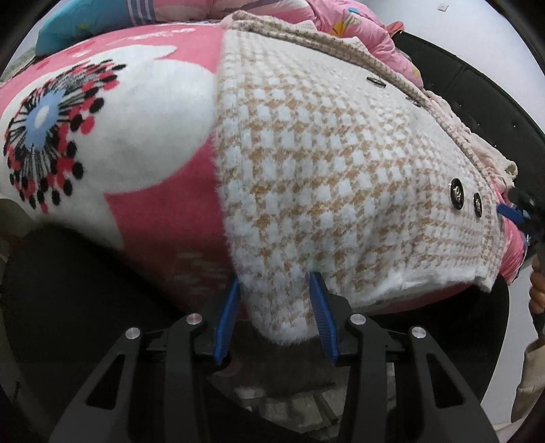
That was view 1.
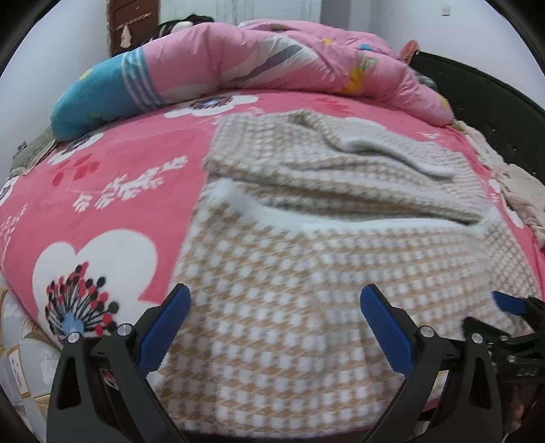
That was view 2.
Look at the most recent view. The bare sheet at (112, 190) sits 21.6 cm from the camera.
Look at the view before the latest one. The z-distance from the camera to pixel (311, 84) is 10.3 cm.
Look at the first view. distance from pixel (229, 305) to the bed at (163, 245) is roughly 5.4 cm
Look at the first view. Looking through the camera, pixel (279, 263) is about 10.2 cm away.
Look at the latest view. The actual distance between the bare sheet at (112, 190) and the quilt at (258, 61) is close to 55.6 cm.
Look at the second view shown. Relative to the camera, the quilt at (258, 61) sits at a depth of 48.4 cm.
